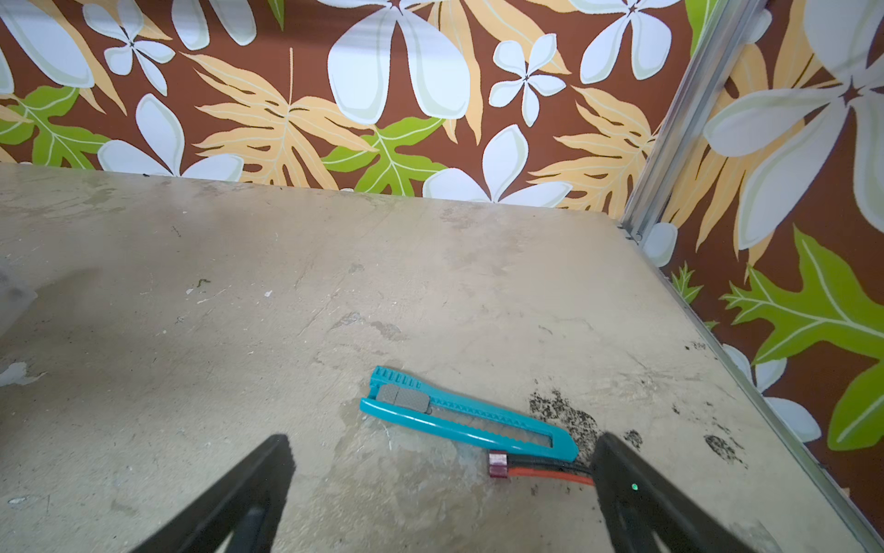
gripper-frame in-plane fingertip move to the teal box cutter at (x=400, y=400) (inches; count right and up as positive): [-1.1, -2.9]
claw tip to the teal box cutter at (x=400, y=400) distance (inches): 4.6
